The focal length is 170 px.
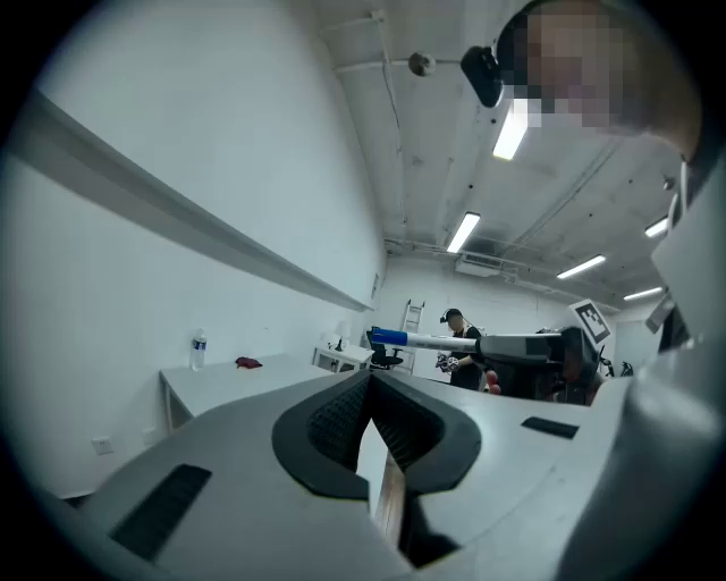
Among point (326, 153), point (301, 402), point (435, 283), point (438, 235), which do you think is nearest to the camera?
point (301, 402)

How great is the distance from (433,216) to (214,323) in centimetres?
347.0

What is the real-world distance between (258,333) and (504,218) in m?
3.90

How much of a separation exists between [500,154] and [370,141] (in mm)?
1402

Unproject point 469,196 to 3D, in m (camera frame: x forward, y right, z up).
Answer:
(2.310, 1.682, 1.484)

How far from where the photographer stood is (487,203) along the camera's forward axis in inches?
90.87

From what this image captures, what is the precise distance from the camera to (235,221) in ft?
1.97

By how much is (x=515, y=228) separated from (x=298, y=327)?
13.254ft

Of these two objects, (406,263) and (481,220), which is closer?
(481,220)

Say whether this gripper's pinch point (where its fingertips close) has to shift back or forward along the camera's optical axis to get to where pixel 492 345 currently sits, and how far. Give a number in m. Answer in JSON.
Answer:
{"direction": "forward", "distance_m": 0.049}

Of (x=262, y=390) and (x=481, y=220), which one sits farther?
(x=481, y=220)

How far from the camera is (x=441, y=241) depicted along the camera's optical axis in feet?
12.33

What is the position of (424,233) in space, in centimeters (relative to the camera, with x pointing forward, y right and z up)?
(361.0, 135.0, 125.1)

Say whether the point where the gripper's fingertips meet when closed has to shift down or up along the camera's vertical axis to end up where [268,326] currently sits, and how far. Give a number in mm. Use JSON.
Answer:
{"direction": "down", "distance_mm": 218}

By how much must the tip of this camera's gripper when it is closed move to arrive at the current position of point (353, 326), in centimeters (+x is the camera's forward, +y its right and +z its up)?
(317.5, -22.3, -67.4)

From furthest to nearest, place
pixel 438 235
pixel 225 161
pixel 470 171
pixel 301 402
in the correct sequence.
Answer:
pixel 438 235, pixel 470 171, pixel 225 161, pixel 301 402

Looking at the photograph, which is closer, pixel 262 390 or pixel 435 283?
pixel 262 390

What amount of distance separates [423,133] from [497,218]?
2.10 metres

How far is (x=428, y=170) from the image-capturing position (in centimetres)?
204.5

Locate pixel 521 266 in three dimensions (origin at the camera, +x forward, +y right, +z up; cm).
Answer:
(360.3, 417.4, 61.1)

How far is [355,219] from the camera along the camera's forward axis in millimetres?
1988

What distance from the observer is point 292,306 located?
54.39 inches

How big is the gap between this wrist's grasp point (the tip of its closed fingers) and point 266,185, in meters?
0.95

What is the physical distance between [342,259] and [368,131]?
4.899ft

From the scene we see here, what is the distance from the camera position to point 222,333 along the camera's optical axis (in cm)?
77.2

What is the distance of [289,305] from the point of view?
1.35 meters

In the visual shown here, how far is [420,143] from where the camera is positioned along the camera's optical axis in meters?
1.66
